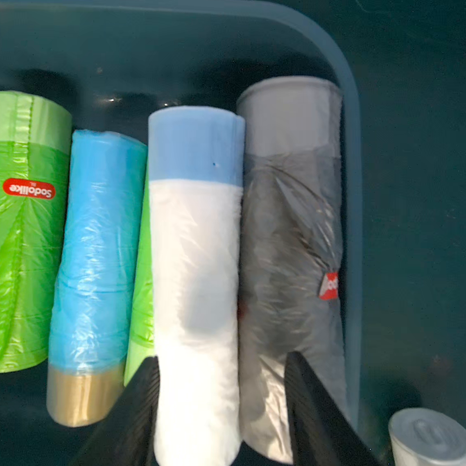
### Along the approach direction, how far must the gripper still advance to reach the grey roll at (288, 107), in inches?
Around 2.4 inches forward.

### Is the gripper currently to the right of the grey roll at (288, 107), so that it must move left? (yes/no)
No

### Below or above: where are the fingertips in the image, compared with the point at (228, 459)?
The fingertips appear above the point at (228, 459) in the image.

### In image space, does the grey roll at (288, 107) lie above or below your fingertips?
The grey roll at (288, 107) appears above the fingertips in the photo.

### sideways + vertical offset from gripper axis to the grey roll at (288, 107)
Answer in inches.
Move the gripper 1.1 inches right and 3.0 inches up.

